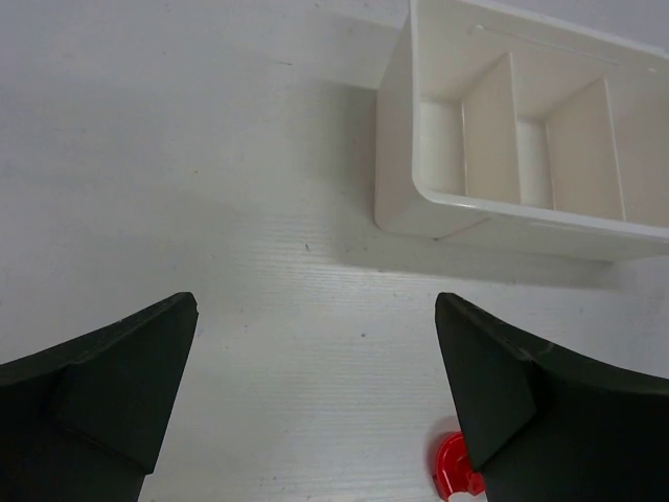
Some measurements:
1. How far is the fingertip position from the half-disc at pixel 452,471, in cm?
20.0
